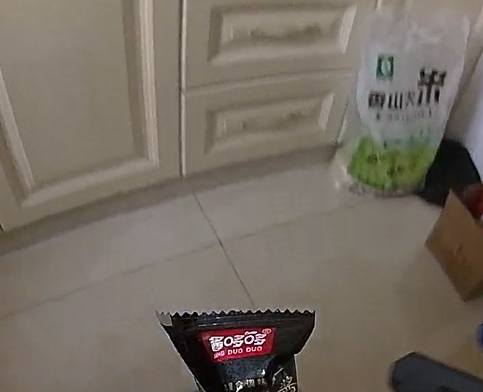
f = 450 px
Tell me the distance between the camera and the rice bag near (397, 105).
(1) 96.3 centimetres
(2) 34.9 centimetres
(3) 68.7 centimetres
(4) 49.0 centimetres
1
Please compute the straight-line distance between the spot at pixel (382, 16) and the rice bag near (397, 105).
(1) 14.4 centimetres
(2) 20.4 centimetres
2
What's the camera depth reading for the black snack wrapper near (244, 362)?
(1) 24.5 centimetres
(2) 11.5 centimetres
(3) 52.1 centimetres
(4) 5.4 centimetres
2
How much further away from here is the spot at pixel (378, 56) than the cream cabinets near (32, 70)?
(1) 10.6 centimetres
(2) 21.7 centimetres
2
